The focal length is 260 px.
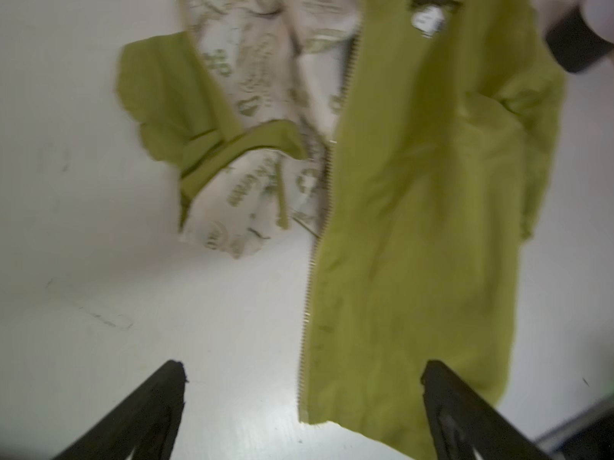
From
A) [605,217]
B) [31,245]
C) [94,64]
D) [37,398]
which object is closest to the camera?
[37,398]

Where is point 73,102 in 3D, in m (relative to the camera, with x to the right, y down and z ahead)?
(-0.262, -0.134, 0.286)

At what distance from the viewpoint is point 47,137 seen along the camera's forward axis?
10.83 inches

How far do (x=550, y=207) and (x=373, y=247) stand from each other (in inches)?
10.60

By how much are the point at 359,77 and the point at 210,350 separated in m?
0.303

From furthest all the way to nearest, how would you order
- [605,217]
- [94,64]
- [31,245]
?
[605,217] > [94,64] > [31,245]

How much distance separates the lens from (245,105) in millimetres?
284

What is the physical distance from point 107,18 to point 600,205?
2.266 ft

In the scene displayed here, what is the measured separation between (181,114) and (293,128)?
122mm

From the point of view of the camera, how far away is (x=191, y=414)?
0.248m

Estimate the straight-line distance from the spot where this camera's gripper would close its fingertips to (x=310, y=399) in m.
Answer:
0.205

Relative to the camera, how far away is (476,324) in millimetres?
266

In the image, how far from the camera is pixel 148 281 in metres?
0.264

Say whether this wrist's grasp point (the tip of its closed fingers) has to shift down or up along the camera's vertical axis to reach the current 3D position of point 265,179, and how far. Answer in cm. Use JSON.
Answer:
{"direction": "up", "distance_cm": 10.0}

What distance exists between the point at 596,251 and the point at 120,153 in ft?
2.005

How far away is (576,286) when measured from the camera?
334 mm

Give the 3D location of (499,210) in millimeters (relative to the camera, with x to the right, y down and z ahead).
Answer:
(203, -19, 272)

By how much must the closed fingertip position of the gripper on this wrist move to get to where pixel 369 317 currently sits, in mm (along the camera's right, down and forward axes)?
(69, 38, 186)

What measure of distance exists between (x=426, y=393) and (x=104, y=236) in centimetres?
31.1

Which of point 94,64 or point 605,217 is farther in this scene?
point 605,217

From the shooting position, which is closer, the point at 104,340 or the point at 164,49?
the point at 104,340

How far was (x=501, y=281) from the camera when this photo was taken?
10.40 inches

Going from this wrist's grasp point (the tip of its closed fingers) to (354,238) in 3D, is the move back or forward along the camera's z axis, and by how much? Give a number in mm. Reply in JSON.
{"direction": "forward", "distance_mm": 189}

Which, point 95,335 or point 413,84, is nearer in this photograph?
point 95,335

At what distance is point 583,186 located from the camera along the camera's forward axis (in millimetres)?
365

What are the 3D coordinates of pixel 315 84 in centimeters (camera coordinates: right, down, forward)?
(0.8, -13.5, 25.4)

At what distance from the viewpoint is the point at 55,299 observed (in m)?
0.249
